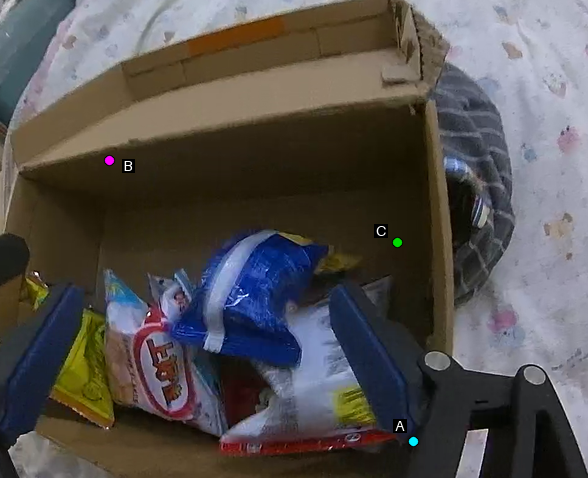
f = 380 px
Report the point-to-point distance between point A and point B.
The distance separating point A and point B is roughly 21.7 centimeters.

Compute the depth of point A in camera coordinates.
From the viewpoint of this photo, point A is 6.6 centimeters away.

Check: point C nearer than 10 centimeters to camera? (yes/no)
no

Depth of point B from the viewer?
The estimated depth of point B from the camera is 20.7 centimeters.

